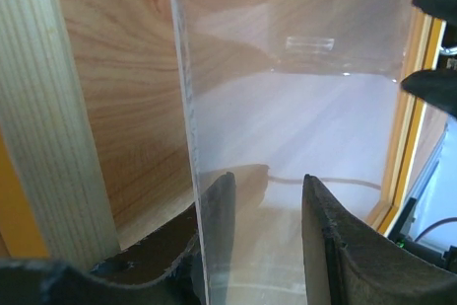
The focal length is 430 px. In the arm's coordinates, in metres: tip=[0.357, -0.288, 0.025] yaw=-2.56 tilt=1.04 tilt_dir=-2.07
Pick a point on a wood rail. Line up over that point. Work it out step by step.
Wood rail: at (14, 70)
Spot straight below the gripper: (225, 167)
Gap right in the picture ≈ -0.076 m
Gap up in the picture ≈ 0.063 m
Picture right, in the arm's axes = (cos(yaw), sin(yaw)) = (cos(-2.56), sin(-2.56)) = (-0.836, -0.549)
Picture up, in the arm's axes = (-sin(yaw), cos(yaw)) = (0.549, -0.836)
Move = gap right · picture right + gap up · picture up = -0.076 · (-0.836, -0.549) + 0.063 · (0.549, -0.836) = (0.098, -0.011) m
Goal = tip + move = (0.357, -0.288) + (0.098, -0.011) = (0.455, -0.299) m
Length of the move = √(0.098² + (-0.011)²) = 0.099 m
Already lined up (within 0.02 m)? 0.099 ≥ 0.02, so no
